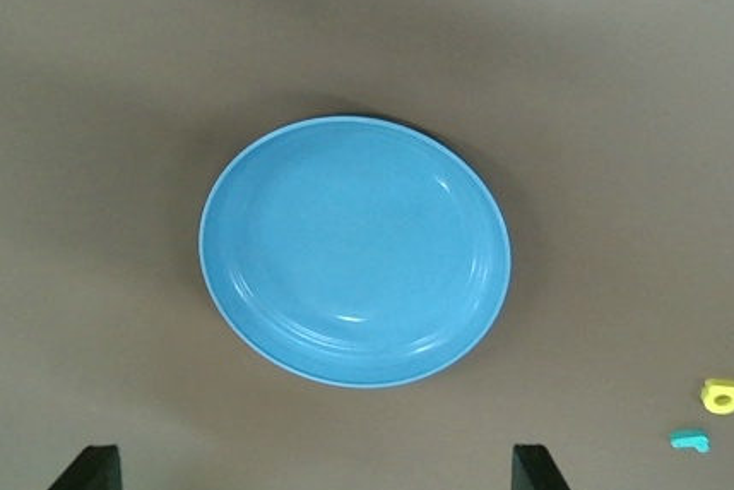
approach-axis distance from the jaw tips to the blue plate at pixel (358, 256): 0.281 m.
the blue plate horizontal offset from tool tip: Right 0.008 m.
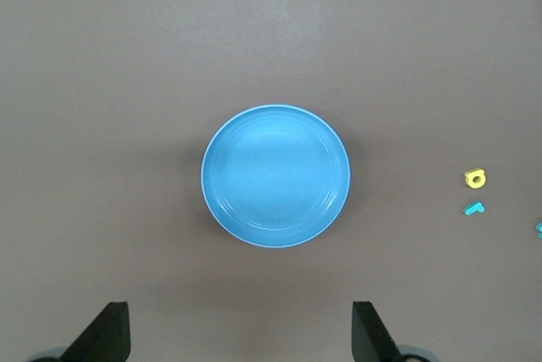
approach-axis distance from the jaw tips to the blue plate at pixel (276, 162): 0.359 m.
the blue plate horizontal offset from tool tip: Right 0.025 m.
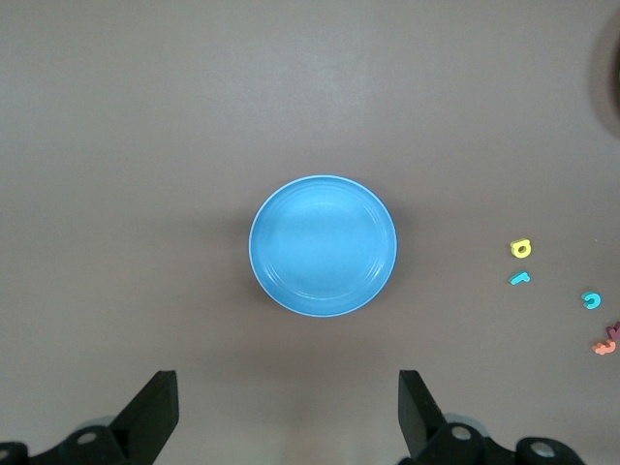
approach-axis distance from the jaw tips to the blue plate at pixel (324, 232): 0.359 m.
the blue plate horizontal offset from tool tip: Right 0.025 m.
